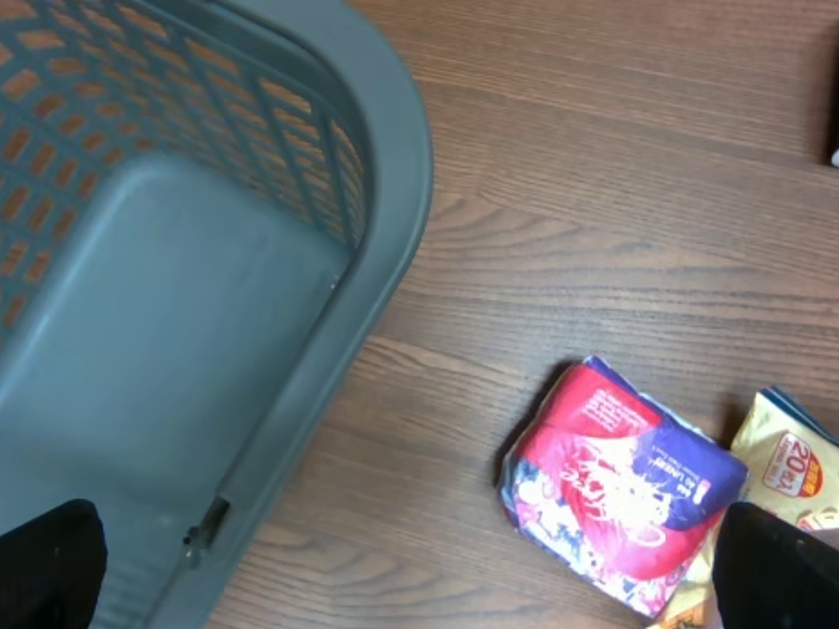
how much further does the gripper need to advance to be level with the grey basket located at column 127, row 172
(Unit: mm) ~387mm.
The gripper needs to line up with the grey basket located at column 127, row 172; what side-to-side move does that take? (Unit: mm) Left: 211mm.
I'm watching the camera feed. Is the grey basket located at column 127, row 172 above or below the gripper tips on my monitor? Above.
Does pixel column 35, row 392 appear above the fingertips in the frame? Yes.
